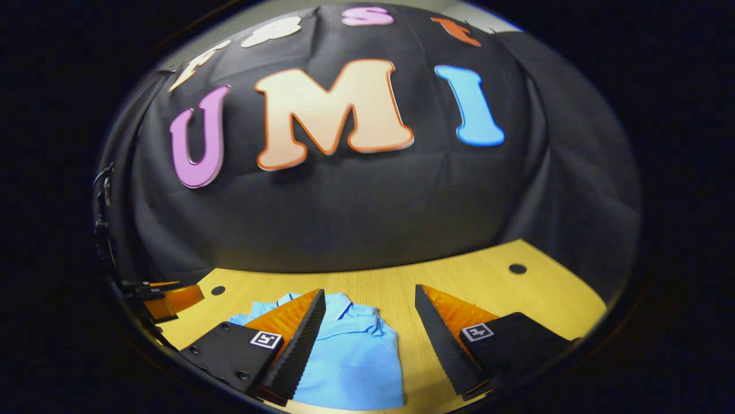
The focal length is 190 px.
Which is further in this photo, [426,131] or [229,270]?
[229,270]

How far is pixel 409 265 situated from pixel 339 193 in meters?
0.275

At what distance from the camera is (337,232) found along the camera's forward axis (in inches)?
16.69

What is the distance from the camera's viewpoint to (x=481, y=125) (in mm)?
374

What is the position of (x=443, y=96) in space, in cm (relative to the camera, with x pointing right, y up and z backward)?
(19.2, 33.6, -35.5)

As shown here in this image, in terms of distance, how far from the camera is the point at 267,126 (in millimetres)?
321

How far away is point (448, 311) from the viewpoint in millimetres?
91

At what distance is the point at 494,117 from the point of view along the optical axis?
36.6cm

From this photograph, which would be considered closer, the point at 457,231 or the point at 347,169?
the point at 347,169

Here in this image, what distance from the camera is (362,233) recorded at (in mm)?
429

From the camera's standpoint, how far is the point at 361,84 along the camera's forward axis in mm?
333

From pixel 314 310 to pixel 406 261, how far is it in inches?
15.75

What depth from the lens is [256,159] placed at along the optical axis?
0.344m

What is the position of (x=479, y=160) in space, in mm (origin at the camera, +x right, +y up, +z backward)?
(286, 149, -396)

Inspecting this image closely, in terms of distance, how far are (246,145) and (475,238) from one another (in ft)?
2.204

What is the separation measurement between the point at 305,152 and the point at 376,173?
0.533 feet

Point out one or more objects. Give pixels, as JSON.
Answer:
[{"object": "shirt", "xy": [356, 359]}]

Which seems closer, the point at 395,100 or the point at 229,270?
the point at 395,100
